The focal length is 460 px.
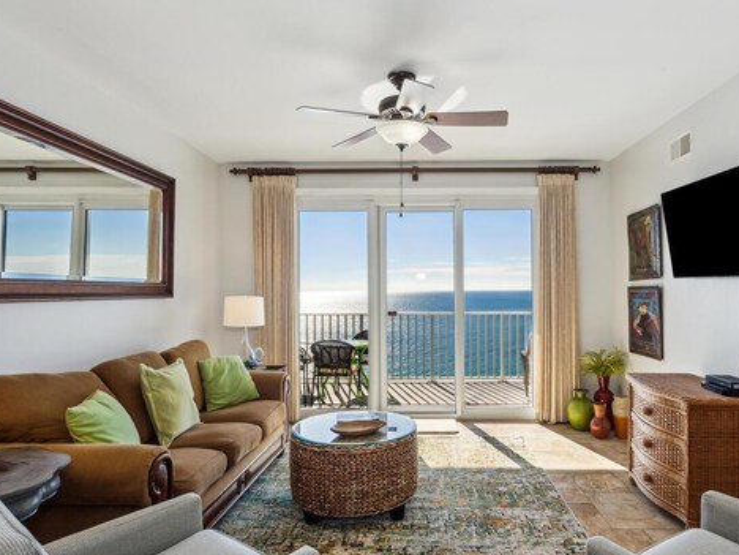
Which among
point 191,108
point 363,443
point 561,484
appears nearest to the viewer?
point 363,443

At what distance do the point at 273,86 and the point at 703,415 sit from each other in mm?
3142

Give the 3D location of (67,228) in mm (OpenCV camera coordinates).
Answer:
(-1738, -281, 2890)

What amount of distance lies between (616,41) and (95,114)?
10.2 feet

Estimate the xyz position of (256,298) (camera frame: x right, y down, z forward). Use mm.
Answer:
(-983, 188, 4223)

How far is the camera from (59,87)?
284 cm

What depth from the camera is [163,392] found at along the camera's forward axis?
2.82 meters

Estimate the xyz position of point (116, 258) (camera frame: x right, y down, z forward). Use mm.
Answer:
(-1683, -123, 3301)

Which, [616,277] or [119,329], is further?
[616,277]

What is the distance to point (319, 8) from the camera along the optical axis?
2.19 metres

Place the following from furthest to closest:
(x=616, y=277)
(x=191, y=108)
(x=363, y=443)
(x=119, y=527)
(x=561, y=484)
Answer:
(x=616, y=277) > (x=191, y=108) > (x=561, y=484) > (x=363, y=443) > (x=119, y=527)

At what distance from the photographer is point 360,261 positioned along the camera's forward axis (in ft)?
15.7

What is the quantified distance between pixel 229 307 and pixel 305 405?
1.41m

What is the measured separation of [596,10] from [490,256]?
2780 millimetres

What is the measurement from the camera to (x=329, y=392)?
4991 millimetres

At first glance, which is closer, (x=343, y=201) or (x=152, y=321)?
(x=152, y=321)

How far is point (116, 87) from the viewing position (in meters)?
3.16

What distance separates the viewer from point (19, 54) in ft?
8.50

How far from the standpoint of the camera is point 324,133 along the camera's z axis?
3.85 m

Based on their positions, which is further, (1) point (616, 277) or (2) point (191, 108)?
(1) point (616, 277)

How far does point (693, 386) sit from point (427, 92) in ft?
8.05

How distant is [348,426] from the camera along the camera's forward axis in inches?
106

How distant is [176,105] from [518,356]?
3938 millimetres
